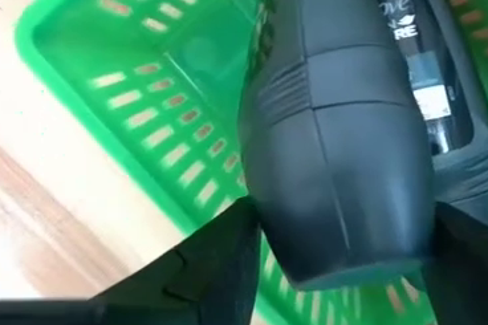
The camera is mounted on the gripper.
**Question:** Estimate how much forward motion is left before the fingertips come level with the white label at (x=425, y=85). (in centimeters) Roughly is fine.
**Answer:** roughly 2 cm

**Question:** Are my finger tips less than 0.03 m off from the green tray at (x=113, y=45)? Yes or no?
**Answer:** no

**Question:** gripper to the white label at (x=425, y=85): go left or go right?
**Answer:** right

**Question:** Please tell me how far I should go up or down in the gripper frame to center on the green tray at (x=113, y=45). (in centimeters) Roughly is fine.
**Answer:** up 4 cm

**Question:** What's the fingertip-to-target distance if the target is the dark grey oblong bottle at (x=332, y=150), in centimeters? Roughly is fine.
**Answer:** roughly 3 cm

